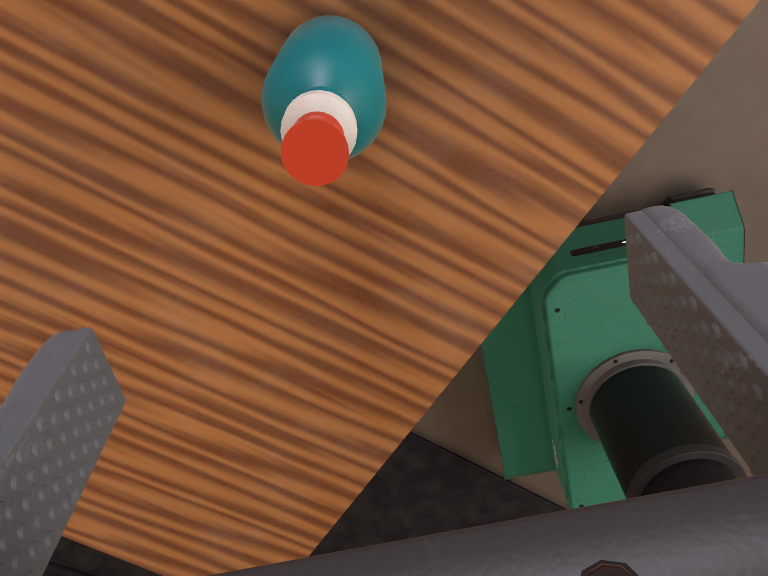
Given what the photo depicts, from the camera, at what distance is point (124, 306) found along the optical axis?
498 millimetres

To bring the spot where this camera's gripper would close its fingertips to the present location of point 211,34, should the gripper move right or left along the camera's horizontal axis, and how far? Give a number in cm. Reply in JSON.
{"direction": "left", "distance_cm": 9.5}

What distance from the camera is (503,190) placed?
467 millimetres

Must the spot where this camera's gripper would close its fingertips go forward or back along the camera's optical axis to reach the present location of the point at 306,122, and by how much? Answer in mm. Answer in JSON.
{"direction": "forward", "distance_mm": 119}

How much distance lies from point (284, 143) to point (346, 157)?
0.079 feet

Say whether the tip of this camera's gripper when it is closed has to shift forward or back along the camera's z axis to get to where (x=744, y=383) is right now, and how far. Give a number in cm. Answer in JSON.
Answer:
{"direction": "back", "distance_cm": 5.2}

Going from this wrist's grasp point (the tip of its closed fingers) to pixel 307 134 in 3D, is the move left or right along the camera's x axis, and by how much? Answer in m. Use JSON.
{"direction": "left", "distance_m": 0.024}

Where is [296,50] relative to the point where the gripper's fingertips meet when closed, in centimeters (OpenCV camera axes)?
(-3.5, -11.4, 18.1)

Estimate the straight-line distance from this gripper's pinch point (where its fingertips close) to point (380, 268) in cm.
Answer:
33.8

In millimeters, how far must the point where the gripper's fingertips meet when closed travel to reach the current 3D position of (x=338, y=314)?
355

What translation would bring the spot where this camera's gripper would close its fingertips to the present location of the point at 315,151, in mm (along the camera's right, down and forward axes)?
(-21, -57, 124)

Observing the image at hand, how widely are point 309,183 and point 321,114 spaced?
0.094ft

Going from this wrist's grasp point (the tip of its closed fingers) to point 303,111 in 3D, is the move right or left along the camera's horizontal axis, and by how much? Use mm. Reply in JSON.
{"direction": "left", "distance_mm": 28}

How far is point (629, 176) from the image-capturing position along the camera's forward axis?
128.8 cm

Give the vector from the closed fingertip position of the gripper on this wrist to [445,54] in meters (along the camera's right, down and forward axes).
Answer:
(0.041, -0.142, 0.275)

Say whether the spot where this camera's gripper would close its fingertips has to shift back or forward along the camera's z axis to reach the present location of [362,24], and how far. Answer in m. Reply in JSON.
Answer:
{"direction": "forward", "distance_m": 0.266}

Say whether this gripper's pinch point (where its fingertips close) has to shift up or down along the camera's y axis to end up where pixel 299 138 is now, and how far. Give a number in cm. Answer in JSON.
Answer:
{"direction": "up", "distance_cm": 6.1}

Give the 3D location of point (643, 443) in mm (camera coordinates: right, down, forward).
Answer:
(368, 220, 1029)

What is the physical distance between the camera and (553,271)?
3.706 ft

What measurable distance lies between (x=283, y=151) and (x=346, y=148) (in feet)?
0.079
